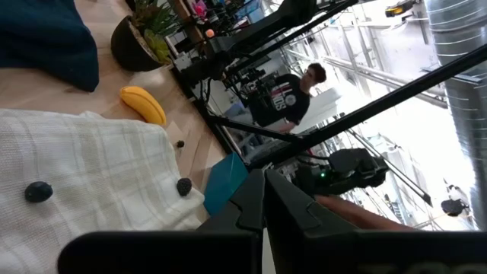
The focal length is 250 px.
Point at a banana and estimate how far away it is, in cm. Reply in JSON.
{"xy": [138, 98], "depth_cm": 40.2}
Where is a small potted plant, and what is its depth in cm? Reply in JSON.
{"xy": [139, 46], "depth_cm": 43.0}
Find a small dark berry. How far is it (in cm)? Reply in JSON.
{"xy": [38, 192], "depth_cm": 17.1}
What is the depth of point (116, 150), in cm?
27.5
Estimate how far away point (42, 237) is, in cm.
16.7
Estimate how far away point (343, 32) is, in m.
4.070
